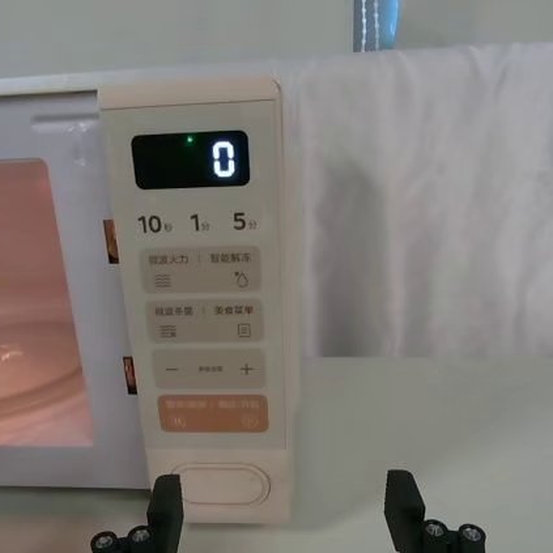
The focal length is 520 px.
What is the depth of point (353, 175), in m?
0.561
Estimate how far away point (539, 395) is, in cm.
45.1
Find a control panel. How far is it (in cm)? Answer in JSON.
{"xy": [199, 280], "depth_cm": 25.0}
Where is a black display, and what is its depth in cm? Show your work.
Location: (191, 161)
Edge pixels: (133, 163), (248, 157)
Apparent span = √((248 - 133)² + (163 - 157)²) = 115 px
Real span ≈ 5.2 cm
Distance from the camera = focal length · real span / apparent span = 520 · 5.2 / 115 = 23.5 cm
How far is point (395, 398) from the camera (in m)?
0.456
